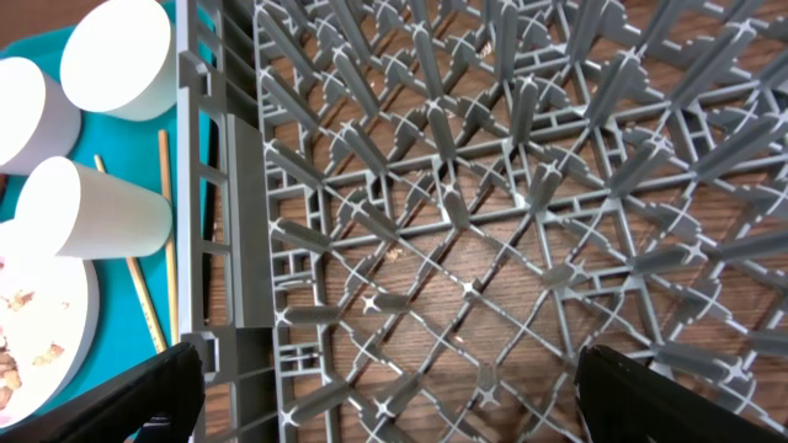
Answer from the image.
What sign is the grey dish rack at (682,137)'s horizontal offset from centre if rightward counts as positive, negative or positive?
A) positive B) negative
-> A) positive
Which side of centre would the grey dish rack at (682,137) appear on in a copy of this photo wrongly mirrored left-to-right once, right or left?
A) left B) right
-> A) left
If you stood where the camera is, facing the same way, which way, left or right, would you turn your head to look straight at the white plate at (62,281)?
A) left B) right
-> A) left
